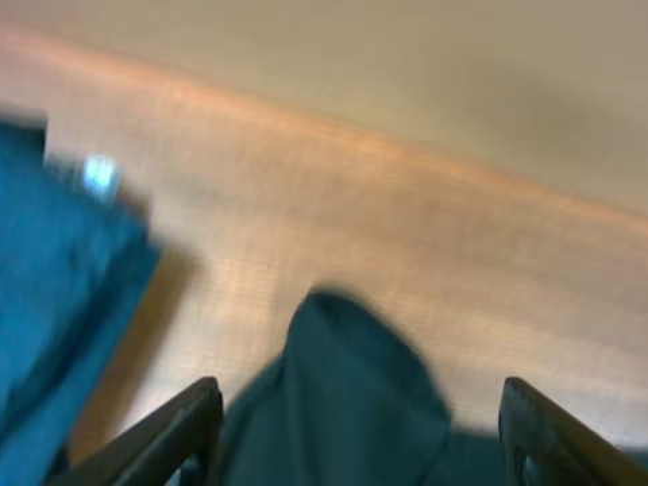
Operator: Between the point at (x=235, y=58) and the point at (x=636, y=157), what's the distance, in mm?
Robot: 325
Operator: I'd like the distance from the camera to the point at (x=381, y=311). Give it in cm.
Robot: 33.6
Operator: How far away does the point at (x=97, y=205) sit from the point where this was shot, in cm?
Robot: 25.8
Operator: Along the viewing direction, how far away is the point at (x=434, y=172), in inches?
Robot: 15.2
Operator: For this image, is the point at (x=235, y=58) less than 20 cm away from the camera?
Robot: no
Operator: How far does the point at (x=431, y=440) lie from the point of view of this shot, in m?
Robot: 0.303
